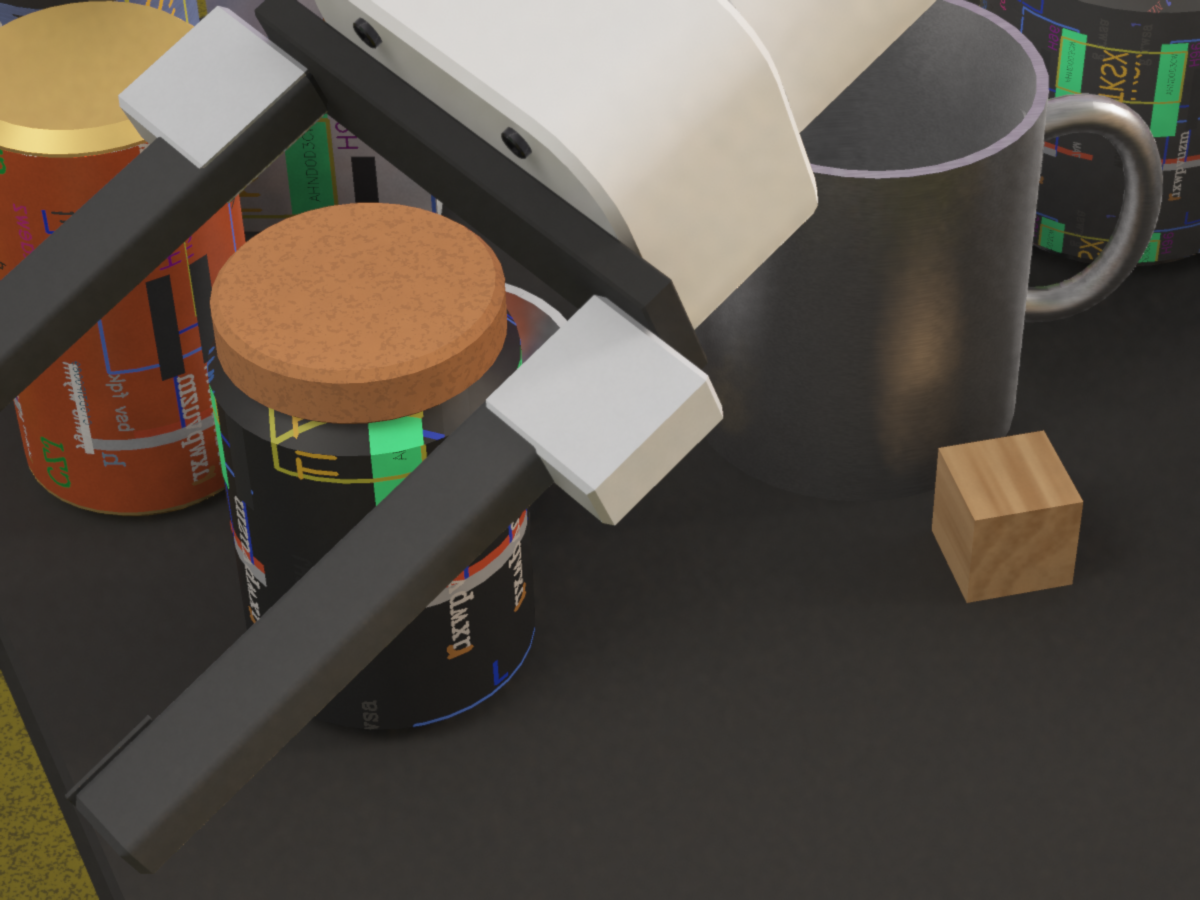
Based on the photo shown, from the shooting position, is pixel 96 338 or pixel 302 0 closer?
pixel 96 338

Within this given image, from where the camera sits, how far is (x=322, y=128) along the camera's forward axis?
75.9 centimetres

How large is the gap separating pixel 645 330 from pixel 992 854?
27.1 cm

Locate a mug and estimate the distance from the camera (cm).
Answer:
(913,265), 63.8 cm

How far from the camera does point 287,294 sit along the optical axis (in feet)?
1.888

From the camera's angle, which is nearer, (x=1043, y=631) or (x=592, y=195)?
(x=592, y=195)

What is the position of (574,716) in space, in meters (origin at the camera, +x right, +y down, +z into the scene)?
(-0.006, 0.065, 0.631)

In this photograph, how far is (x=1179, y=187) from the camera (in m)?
0.738

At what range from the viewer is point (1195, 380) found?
0.723 m

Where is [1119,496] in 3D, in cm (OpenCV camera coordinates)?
(13.7, 1.2, 68.7)

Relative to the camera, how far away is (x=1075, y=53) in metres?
0.716

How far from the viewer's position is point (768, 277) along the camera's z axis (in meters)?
0.650

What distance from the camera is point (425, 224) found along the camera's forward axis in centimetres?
59.5

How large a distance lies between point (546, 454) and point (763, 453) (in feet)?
1.103

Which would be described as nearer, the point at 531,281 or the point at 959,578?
the point at 959,578

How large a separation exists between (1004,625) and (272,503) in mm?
191

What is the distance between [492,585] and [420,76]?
244 millimetres

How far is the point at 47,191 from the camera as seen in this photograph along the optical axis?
2.023ft
